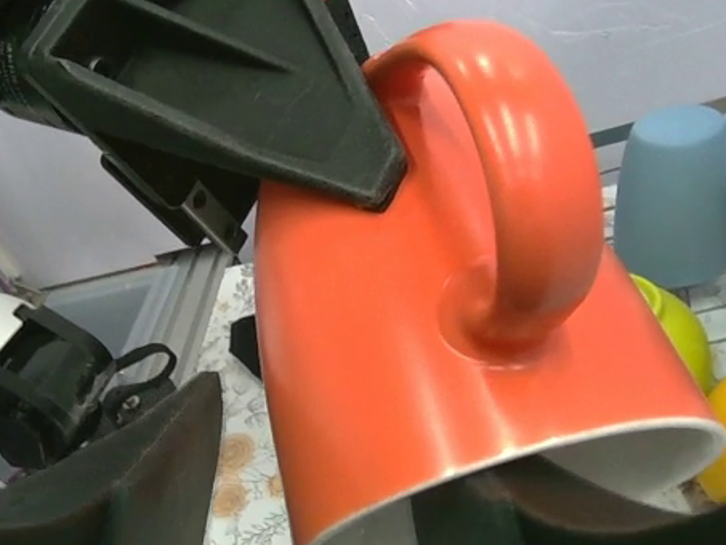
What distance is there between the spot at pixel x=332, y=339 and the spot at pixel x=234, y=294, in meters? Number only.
0.545

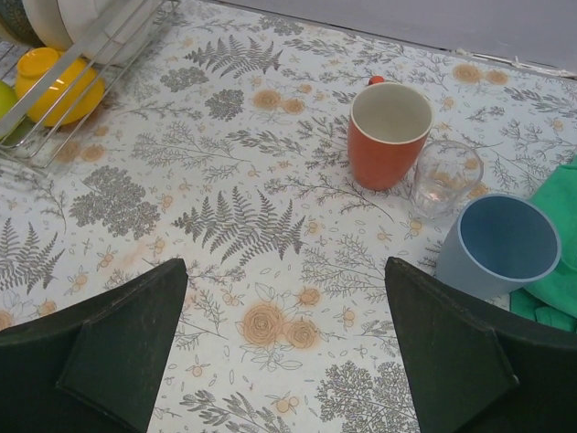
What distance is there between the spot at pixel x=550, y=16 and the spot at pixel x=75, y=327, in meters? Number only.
0.634

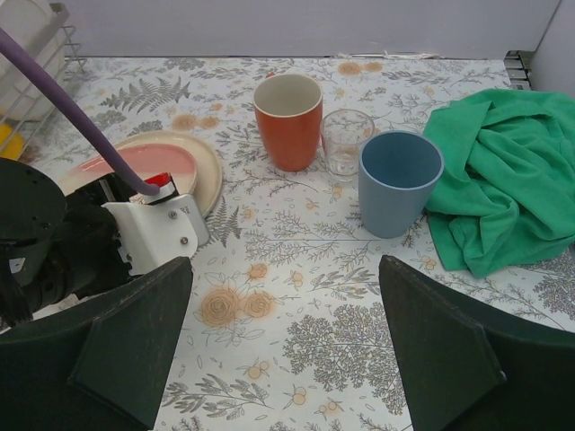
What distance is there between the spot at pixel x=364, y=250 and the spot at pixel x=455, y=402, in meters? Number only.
0.321

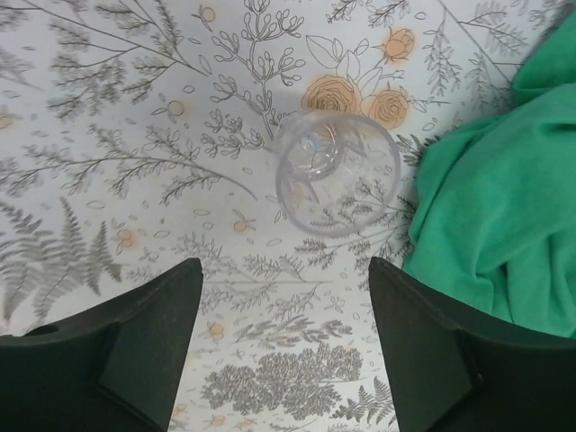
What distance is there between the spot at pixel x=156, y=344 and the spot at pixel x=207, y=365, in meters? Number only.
0.231

